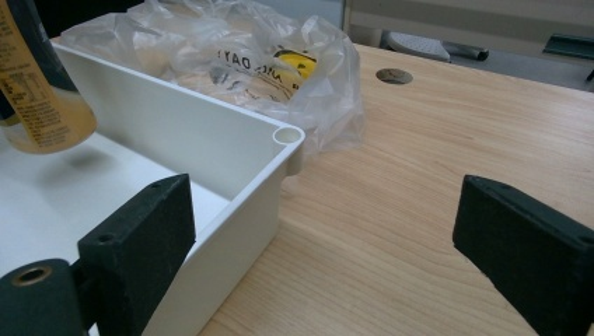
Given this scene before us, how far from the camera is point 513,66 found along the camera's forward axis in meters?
1.767

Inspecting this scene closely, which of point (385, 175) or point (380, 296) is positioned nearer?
point (380, 296)

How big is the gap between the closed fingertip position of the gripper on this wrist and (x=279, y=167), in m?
0.053

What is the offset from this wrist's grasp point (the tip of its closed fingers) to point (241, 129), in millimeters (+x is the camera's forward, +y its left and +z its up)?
(90, 45, 32)

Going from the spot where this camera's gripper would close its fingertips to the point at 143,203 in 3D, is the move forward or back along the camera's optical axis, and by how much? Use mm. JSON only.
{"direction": "back", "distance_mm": 38}

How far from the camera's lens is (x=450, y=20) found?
1.222 metres

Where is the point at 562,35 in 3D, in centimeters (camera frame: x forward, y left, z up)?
(106.7, -93.7, 46.5)

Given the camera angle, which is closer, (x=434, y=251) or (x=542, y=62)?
(x=434, y=251)

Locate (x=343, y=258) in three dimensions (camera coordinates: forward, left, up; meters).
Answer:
(0.208, -0.032, -0.062)

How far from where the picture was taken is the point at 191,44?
0.371 meters

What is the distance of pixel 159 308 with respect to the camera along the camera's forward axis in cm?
10.2

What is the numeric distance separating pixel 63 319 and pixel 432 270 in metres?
0.205

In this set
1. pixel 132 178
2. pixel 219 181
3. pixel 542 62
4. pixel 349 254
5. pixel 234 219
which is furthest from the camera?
pixel 542 62

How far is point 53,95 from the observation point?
215 millimetres

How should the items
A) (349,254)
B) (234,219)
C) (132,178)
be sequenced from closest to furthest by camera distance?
(234,219) < (349,254) < (132,178)

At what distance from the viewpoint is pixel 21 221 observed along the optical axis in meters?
0.228

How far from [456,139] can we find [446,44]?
5.878 feet

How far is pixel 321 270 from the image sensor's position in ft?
0.659

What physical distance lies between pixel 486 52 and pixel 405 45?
0.545m

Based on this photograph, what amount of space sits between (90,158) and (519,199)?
0.323m

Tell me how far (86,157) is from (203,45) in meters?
0.192

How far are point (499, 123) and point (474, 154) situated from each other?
73 mm

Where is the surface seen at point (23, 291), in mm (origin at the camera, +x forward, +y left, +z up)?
(51, 46, -21)

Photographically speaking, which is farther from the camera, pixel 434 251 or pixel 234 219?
pixel 434 251

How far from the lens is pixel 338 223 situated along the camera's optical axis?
0.755ft

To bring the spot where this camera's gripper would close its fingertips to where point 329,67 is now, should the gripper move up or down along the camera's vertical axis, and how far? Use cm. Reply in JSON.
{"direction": "up", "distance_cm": 9.1}

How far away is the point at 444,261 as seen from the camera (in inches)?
8.12
